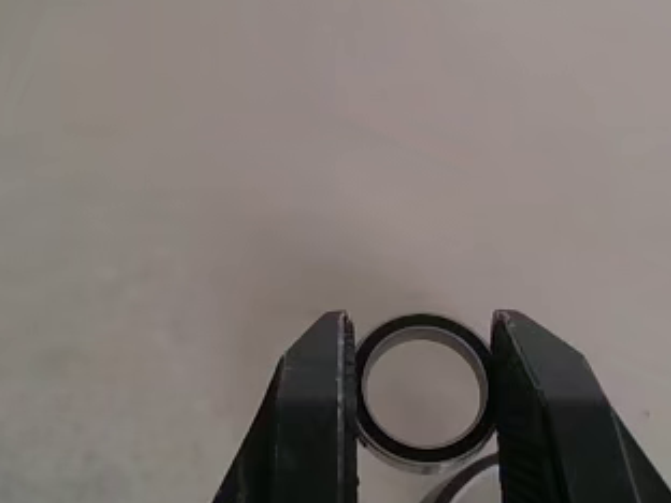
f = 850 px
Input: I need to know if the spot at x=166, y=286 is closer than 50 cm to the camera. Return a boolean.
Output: True
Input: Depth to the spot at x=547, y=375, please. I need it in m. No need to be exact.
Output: 0.09
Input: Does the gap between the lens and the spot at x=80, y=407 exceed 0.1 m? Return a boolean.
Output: True
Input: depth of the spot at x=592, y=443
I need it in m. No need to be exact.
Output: 0.08
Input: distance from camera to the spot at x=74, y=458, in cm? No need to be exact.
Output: 24
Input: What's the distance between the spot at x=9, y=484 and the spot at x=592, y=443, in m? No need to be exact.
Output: 0.20
